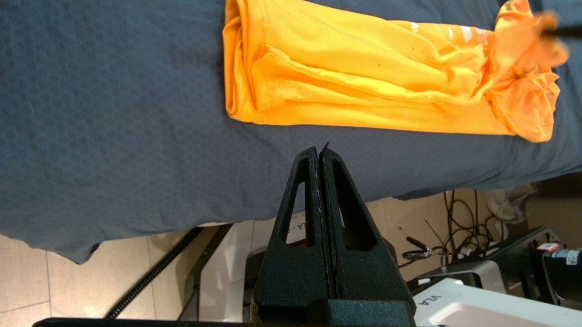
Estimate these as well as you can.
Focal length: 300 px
Give me the depth of the spot at (531, 184). [inches]
Answer: 51.8 inches
Give me the depth of the spot at (558, 116). [inches]
Answer: 21.0 inches
Give me the depth of the spot at (173, 121). [inches]
Answer: 9.8 inches
Give me the depth of the spot at (565, 77). [inches]
Answer: 21.9 inches
Give me the depth of the spot at (51, 255). [inches]
Answer: 26.7 inches
Give me the depth of the spot at (318, 130). [inches]
Answer: 12.6 inches
what is distance between the spot at (558, 116) and the spot at (531, 184)
[inches]
Answer: 39.3 inches
What's the distance to the spot at (251, 181) from the camera position in inches?
Answer: 11.9 inches
